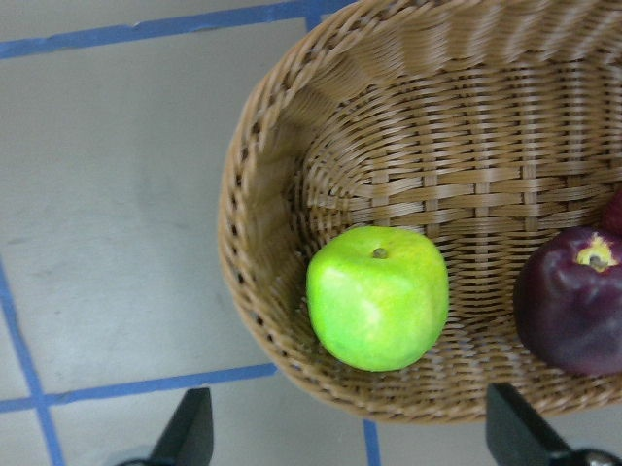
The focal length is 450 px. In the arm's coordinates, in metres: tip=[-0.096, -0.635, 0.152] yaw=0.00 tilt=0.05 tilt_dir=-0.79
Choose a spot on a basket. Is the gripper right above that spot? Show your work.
Basket: pixel (466, 147)
Going straight down, the gripper lands at: (329, 317)
Gap right in the picture ≈ 0.091 m
Gap up in the picture ≈ 0.091 m
Picture right, in the arm's axes = (cos(yaw), sin(yaw)) = (cos(0.00), sin(0.00)) = (1.000, 0.000)
Picture up, in the arm's axes = (-sin(yaw), cos(yaw)) = (0.000, 1.000)
Move = gap right · picture right + gap up · picture up = 0.091 · (1.000, 0.000) + 0.091 · (0.000, 1.000) = (0.091, 0.091) m
New position = tip + move = (-0.096, -0.635) + (0.091, 0.091) = (-0.005, -0.544) m
Length of the move = √(0.091² + 0.091²) = 0.129 m
Lined up (within 0.02 m)? 0.129 ≥ 0.02, so no
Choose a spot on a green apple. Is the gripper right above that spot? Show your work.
Green apple: pixel (377, 296)
Going straight down, the gripper lands at: (329, 317)
Gap right in the picture ≈ 0.024 m
Gap up in the picture ≈ 0.013 m
Picture right, in the arm's axes = (cos(yaw), sin(yaw)) = (cos(0.00), sin(0.00)) = (1.000, 0.000)
Picture up, in the arm's axes = (-sin(yaw), cos(yaw)) = (0.000, 1.000)
Move = gap right · picture right + gap up · picture up = 0.024 · (1.000, 0.000) + 0.013 · (0.000, 1.000) = (0.024, 0.013) m
New position = tip + move = (-0.096, -0.635) + (0.024, 0.013) = (-0.072, -0.622) m
Length of the move = √(0.024² + 0.013²) = 0.027 m
Lined up (within 0.02 m)? 0.027 ≥ 0.02, so no
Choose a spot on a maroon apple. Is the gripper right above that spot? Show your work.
Maroon apple: pixel (574, 311)
Going straight down, the gripper lands at: (329, 317)
Gap right in the picture ≈ 0.135 m
Gap up in the picture ≈ -0.001 m
Picture right, in the arm's axes = (cos(yaw), sin(yaw)) = (cos(0.00), sin(0.00)) = (1.000, 0.000)
Picture up, in the arm's axes = (-sin(yaw), cos(yaw)) = (0.000, 1.000)
Move = gap right · picture right + gap up · picture up = 0.135 · (1.000, 0.000) + (-0.001) · (0.000, 1.000) = (0.135, -0.001) m
New position = tip + move = (-0.096, -0.635) + (0.135, -0.001) = (0.039, -0.636) m
Length of the move = √(0.135² + (-0.001)²) = 0.135 m
Lined up (within 0.02 m)? 0.135 ≥ 0.02, so no
